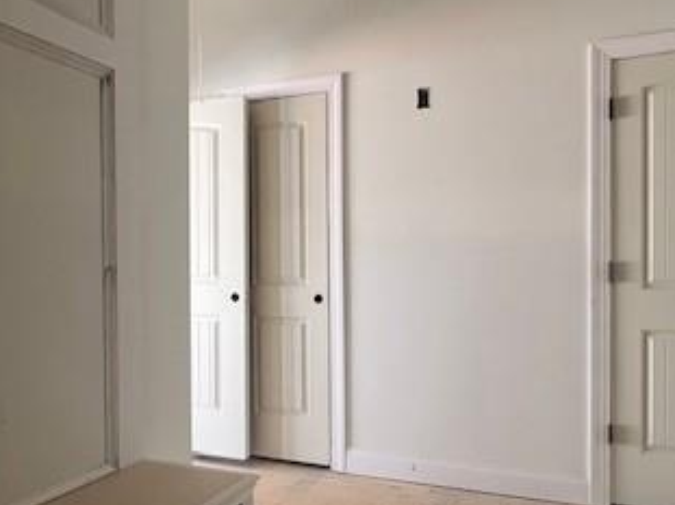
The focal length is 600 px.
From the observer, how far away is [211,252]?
326 centimetres

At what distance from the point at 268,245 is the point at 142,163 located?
1392 millimetres

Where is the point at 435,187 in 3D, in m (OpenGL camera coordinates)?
(0.47, 0.30, -2.79)

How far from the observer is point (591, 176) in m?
2.47

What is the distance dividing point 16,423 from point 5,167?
61 cm

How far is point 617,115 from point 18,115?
7.12ft

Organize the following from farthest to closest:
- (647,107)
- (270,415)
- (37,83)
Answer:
(270,415), (647,107), (37,83)

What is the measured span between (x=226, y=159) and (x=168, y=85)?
1.19 meters

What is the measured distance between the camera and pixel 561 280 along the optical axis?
2532 mm

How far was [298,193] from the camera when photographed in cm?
315

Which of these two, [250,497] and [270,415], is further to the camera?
[270,415]

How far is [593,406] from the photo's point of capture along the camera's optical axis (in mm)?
2442

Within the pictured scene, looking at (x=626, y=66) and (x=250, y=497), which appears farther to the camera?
(x=626, y=66)

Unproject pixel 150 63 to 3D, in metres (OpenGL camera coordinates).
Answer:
(-0.57, 0.58, -1.93)

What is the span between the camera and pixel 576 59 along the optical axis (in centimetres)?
251

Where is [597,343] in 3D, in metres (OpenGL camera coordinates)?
(1.11, -0.39, -2.45)

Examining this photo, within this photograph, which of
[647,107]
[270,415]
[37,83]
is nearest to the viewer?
[37,83]

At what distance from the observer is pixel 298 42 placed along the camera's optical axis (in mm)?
3099

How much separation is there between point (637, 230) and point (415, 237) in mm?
967

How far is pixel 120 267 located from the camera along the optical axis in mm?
1776

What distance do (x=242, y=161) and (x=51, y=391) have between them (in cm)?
179

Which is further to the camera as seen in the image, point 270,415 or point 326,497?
point 270,415

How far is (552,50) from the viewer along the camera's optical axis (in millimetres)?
2557
